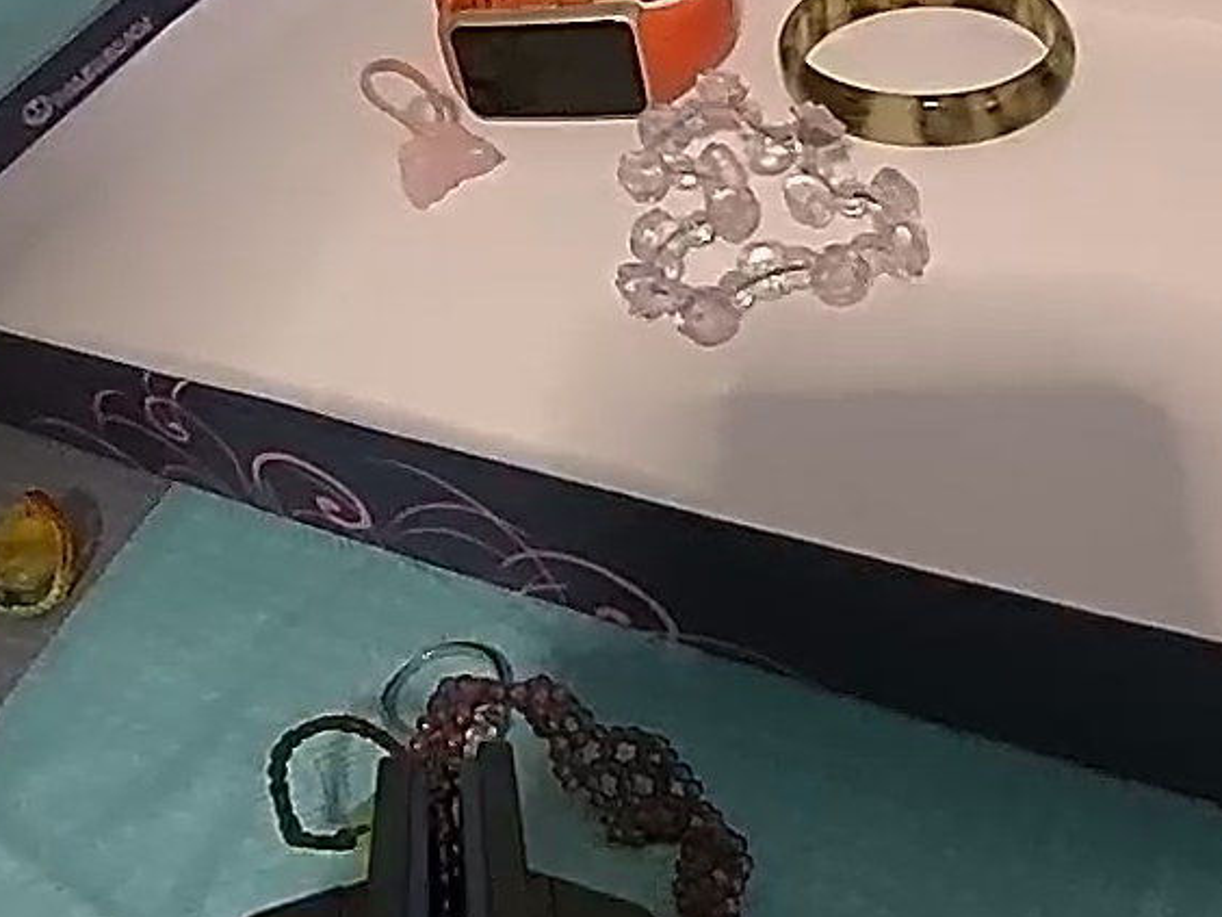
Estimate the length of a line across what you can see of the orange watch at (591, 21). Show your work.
Actual span ≈ 6.3 cm
Opposite edges: (440, 35), (738, 8)
Span in the image = √((738 − 440)² + (35 − 8)²) = 299 px
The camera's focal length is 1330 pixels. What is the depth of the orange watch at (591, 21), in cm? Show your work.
Depth = focal length × actual span ÷ span in the image = 1330 × 6.3 ÷ 299 = 28.0 cm
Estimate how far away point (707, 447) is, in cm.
20.2
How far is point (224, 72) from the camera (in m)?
0.33
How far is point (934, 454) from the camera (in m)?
0.19
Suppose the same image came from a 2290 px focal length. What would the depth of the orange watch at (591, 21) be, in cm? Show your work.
Depth = focal length × actual span ÷ span in the image = 2290 × 6.3 ÷ 299 = 48.3 cm
